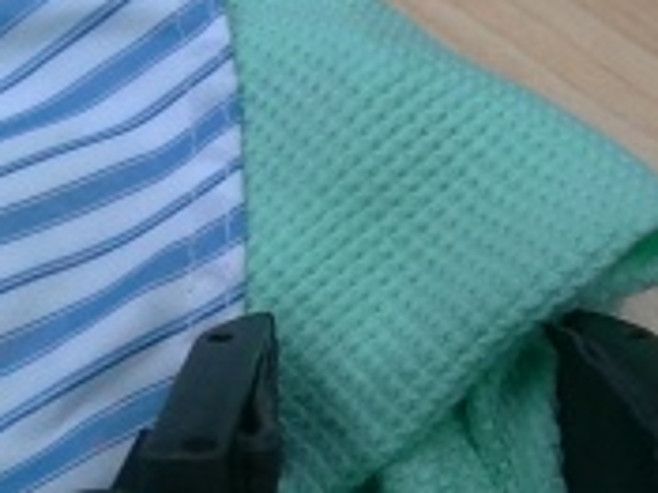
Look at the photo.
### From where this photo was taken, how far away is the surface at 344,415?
8.8 cm.

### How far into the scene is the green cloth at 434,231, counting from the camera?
9.3 cm.

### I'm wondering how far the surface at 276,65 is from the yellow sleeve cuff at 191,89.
Not in view.

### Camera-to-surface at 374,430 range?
8.7 cm.

